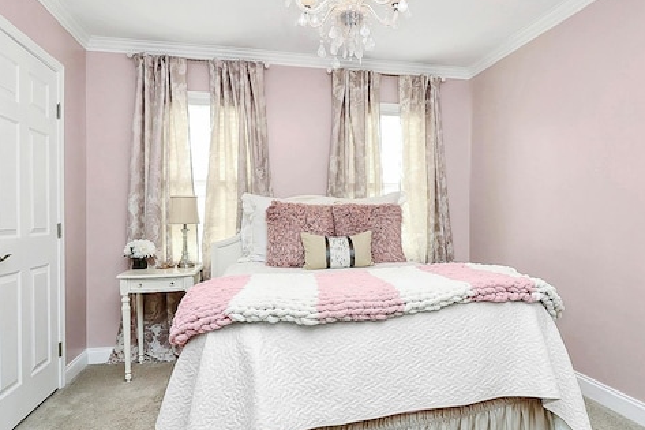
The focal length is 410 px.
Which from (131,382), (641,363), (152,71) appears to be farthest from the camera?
(152,71)

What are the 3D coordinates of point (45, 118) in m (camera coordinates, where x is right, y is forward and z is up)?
(-1.74, 2.73, 0.61)

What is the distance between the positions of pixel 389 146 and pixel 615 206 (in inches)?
78.7

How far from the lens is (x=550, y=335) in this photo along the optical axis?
5.50 feet

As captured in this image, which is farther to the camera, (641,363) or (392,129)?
(392,129)

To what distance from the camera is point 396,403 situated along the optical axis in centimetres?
150

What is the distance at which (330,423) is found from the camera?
4.70 feet

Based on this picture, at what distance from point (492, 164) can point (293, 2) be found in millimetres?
2118

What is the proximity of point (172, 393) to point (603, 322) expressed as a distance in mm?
2455

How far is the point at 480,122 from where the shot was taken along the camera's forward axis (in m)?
3.83

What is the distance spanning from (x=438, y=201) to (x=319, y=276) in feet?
7.02

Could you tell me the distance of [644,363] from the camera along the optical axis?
7.10 ft

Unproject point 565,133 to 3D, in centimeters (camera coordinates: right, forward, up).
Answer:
(167, 278, 56)

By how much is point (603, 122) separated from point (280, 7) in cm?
222

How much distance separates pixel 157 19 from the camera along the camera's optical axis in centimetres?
311

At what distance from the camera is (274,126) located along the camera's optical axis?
146 inches

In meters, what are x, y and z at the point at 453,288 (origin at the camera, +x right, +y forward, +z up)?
(0.53, 1.62, -0.30)

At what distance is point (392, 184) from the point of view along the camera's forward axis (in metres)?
3.93

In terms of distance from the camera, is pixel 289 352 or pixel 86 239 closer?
pixel 289 352

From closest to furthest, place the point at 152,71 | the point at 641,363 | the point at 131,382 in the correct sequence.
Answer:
the point at 641,363
the point at 131,382
the point at 152,71

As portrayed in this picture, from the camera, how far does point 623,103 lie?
2324 mm

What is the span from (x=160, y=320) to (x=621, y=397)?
3.27 meters
